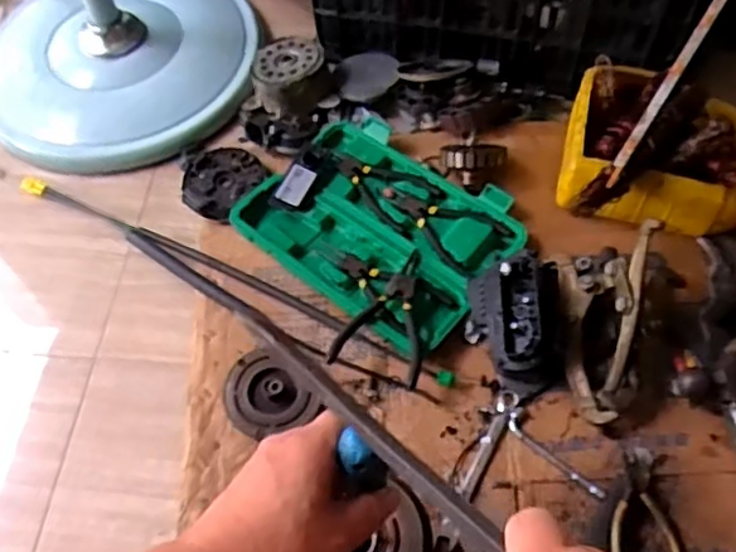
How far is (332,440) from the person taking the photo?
401 mm

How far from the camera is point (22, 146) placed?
1.05 meters

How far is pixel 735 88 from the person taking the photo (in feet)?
3.64

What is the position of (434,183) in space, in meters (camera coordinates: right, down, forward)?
(0.082, -0.115, 0.933)

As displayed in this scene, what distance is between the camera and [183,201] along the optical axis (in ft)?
3.12

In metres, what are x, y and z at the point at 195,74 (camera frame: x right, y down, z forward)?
(-0.250, -0.292, 1.086)

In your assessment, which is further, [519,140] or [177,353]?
[519,140]

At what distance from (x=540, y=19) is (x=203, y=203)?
48.5 centimetres

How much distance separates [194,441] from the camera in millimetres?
782

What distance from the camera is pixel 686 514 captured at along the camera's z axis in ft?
2.41

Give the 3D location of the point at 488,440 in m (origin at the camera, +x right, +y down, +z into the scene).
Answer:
(0.123, 0.167, 0.762)

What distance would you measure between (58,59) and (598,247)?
0.81 meters

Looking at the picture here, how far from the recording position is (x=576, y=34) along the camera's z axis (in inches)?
37.13

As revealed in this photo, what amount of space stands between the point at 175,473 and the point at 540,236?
0.49 m

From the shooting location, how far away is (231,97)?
3.417 ft

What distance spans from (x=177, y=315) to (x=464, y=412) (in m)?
0.36

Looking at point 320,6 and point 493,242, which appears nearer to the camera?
point 493,242

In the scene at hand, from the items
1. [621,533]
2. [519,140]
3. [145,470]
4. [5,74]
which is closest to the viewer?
[621,533]

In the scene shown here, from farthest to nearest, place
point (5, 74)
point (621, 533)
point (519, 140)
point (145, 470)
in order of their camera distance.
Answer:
1. point (5, 74)
2. point (519, 140)
3. point (145, 470)
4. point (621, 533)

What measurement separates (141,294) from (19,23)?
55.2 cm

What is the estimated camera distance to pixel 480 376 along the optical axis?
0.80 meters

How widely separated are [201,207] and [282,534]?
0.63 m
